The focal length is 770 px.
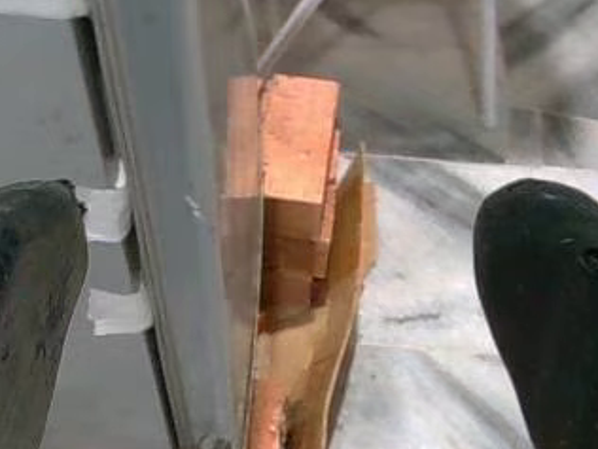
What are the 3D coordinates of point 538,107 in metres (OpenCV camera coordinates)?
(0.376, -0.187, 1.250)

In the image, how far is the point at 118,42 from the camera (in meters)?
0.276

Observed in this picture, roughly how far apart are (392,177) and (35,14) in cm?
89.9

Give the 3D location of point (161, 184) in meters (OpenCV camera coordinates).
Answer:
(-0.061, -0.018, 0.339)

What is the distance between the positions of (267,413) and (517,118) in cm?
66.3

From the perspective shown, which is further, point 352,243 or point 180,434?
point 352,243

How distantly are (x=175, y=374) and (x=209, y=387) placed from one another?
0.106ft

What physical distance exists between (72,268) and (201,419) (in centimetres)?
44.8

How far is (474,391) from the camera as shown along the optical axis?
0.923 meters

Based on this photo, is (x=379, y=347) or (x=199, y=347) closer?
(x=199, y=347)

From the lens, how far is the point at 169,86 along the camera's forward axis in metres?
0.297

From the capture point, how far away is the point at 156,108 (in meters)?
0.305

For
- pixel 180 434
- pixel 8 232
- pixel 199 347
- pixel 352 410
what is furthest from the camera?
pixel 352 410

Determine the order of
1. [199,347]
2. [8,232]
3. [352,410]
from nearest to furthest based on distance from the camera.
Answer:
[8,232] → [199,347] → [352,410]

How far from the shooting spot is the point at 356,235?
96.9cm

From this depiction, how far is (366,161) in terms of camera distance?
3.781ft

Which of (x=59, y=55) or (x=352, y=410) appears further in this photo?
(x=352, y=410)

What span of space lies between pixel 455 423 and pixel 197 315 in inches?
21.73

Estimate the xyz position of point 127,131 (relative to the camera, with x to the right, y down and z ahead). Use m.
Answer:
(-0.071, -0.038, 0.312)

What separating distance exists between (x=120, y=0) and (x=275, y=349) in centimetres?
69.9

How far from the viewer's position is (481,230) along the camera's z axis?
10.7cm

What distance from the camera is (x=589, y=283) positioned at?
0.076 m

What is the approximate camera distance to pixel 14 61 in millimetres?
280
